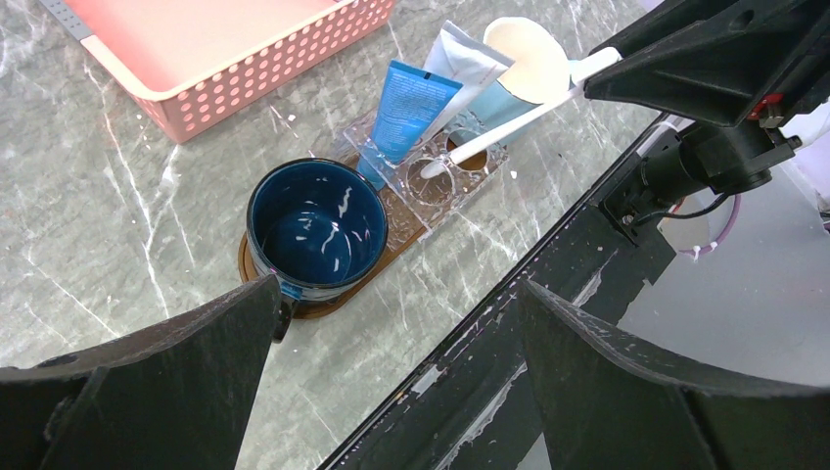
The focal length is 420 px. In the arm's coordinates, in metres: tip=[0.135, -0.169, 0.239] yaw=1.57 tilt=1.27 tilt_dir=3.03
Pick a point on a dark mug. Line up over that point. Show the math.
Dark mug: pixel (315, 222)
Where the gripper would land: (313, 349)
Error right in the image ≈ -0.013 m
Error up in the image ≈ 0.093 m
Image right, in the arm's axes = (cos(yaw), sin(yaw)) = (cos(1.57), sin(1.57)) = (0.001, 1.000)
Image up, in the arm's axes = (-sin(yaw), cos(yaw)) = (-1.000, 0.001)
Move = error right × image right + error up × image up = -0.013 × (0.001, 1.000) + 0.093 × (-1.000, 0.001) = (-0.093, -0.013) m
New position = tip + move = (0.135, -0.169) + (-0.093, -0.013) = (0.042, -0.182) m
Length of the move = √((-0.093)² + (-0.013)²) = 0.094 m
Lined up already (within 0.02 m)? 0.094 ≥ 0.02, so no
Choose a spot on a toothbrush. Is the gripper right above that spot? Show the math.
Toothbrush: pixel (606, 58)
Where the gripper would land: (313, 349)
Error right in the image ≈ 0.119 m
Error up in the image ≈ 0.143 m
Image right, in the arm's axes = (cos(yaw), sin(yaw)) = (cos(1.57), sin(1.57)) = (0.001, 1.000)
Image up, in the arm's axes = (-sin(yaw), cos(yaw)) = (-1.000, 0.001)
Move = error right × image right + error up × image up = 0.119 × (0.001, 1.000) + 0.143 × (-1.000, 0.001) = (-0.143, 0.119) m
New position = tip + move = (0.135, -0.169) + (-0.143, 0.119) = (-0.008, -0.050) m
Length of the move = √((-0.143)² + 0.119²) = 0.186 m
Lined up (within 0.02 m)? 0.186 ≥ 0.02, so no
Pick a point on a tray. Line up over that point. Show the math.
Tray: pixel (197, 54)
Where the gripper would land: (313, 349)
Error right in the image ≈ -0.134 m
Error up in the image ≈ 0.260 m
Image right, in the arm's axes = (cos(yaw), sin(yaw)) = (cos(1.57), sin(1.57)) = (0.001, 1.000)
Image up, in the arm's axes = (-sin(yaw), cos(yaw)) = (-1.000, 0.001)
Move = error right × image right + error up × image up = -0.134 × (0.001, 1.000) + 0.260 × (-1.000, 0.001) = (-0.260, -0.134) m
New position = tip + move = (0.135, -0.169) + (-0.260, -0.134) = (-0.125, -0.303) m
Length of the move = √((-0.260)² + (-0.134)²) = 0.292 m
Lined up already (within 0.02 m)? 0.292 ≥ 0.02, so no
